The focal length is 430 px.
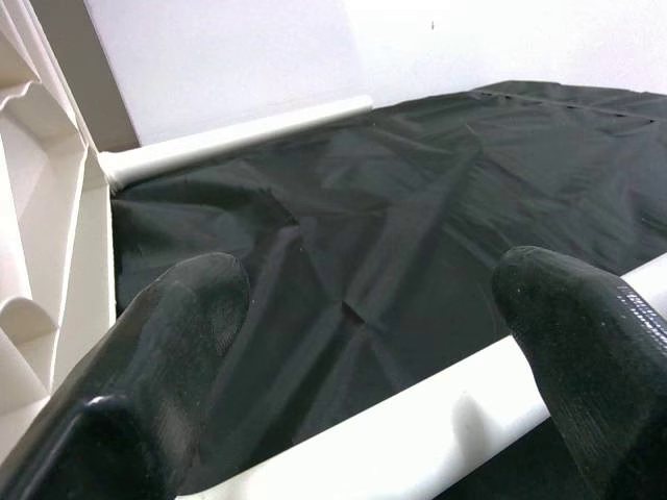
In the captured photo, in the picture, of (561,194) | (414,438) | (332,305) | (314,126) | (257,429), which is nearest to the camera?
(414,438)

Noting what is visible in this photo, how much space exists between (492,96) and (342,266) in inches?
25.15

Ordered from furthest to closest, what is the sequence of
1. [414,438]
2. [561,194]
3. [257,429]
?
1. [561,194]
2. [257,429]
3. [414,438]

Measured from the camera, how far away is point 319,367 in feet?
0.768

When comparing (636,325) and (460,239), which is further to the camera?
(460,239)

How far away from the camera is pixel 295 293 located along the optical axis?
0.301m

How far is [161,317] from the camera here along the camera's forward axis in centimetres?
6.6

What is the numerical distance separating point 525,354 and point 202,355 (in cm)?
6.7

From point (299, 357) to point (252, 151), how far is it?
0.399 m

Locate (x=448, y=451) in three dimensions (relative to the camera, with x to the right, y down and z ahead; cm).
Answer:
(3.6, 6.5, 13.6)

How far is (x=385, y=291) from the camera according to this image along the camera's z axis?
29.4 cm

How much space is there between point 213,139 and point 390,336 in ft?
1.351

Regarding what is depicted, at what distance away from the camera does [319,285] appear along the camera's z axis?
0.307 metres

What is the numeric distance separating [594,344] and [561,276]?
0.015 metres

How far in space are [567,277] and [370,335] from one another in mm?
184

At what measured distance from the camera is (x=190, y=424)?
6.9cm

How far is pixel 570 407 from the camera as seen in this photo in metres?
0.075

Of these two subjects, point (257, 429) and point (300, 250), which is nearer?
point (257, 429)

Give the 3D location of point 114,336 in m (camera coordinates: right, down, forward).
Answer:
(-0.033, 0.013, 0.063)

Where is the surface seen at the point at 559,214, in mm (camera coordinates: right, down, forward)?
(199, -32, 379)

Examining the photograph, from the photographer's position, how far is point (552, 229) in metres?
0.355

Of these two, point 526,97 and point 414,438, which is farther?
point 526,97

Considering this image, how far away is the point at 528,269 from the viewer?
89mm
